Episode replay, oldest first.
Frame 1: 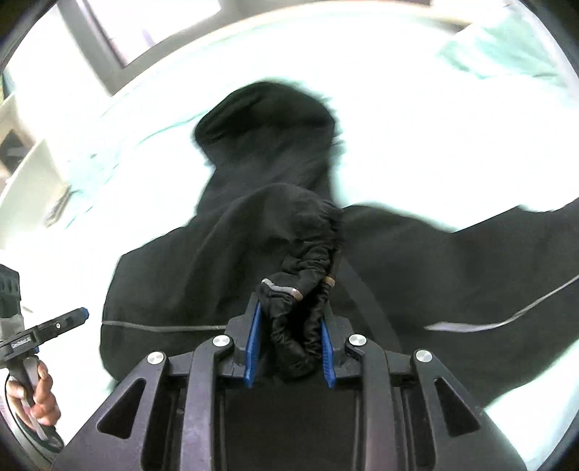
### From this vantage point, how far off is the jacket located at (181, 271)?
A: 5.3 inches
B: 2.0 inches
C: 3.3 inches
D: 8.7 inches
D: 8.7 inches

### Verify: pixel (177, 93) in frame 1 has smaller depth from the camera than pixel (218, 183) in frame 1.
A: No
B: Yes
A: No

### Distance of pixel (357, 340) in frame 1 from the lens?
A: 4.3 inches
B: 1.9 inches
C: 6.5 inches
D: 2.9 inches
D: 2.9 inches

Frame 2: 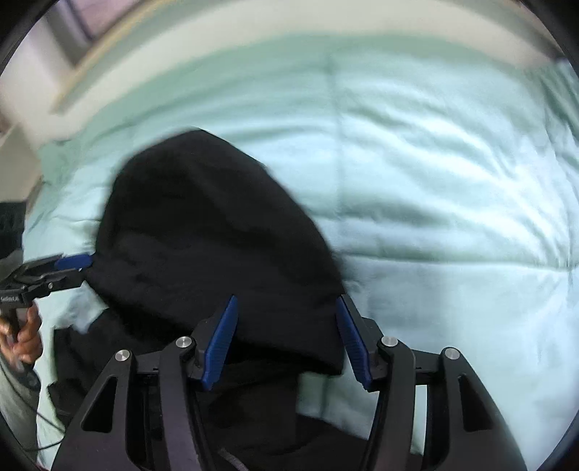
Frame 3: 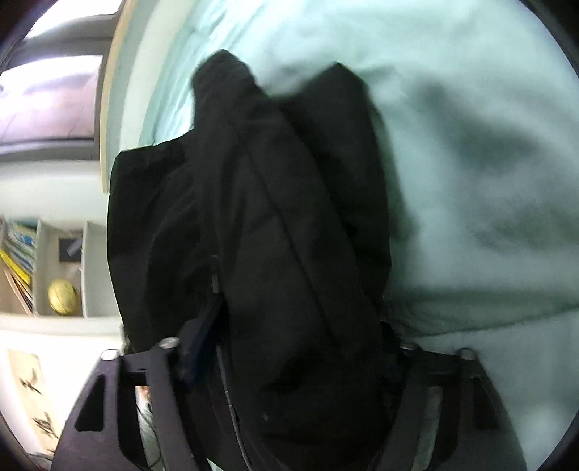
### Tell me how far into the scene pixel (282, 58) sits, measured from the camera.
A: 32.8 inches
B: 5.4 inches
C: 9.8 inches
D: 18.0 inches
B: 5.4 inches

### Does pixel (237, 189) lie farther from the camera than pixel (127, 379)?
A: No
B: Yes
B: Yes

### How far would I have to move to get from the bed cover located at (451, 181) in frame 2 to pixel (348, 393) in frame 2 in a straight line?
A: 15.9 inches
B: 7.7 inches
B: 7.7 inches

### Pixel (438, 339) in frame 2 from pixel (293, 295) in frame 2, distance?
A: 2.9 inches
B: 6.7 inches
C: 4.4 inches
C: 4.4 inches

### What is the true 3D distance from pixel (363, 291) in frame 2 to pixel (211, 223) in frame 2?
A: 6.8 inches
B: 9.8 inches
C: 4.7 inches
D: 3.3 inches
C: 4.7 inches

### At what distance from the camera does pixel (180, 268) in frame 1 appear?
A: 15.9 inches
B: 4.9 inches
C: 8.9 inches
C: 8.9 inches

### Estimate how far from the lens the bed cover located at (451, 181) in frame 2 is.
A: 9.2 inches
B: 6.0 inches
B: 6.0 inches

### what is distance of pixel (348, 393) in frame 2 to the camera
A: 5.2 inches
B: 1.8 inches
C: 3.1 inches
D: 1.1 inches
A: 5.2 inches

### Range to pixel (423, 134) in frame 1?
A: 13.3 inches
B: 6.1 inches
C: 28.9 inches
A: 13.3 inches

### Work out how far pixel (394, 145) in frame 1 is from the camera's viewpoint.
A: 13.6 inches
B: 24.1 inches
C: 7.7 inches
A: 13.6 inches

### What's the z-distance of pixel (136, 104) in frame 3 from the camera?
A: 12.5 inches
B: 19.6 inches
B: 19.6 inches

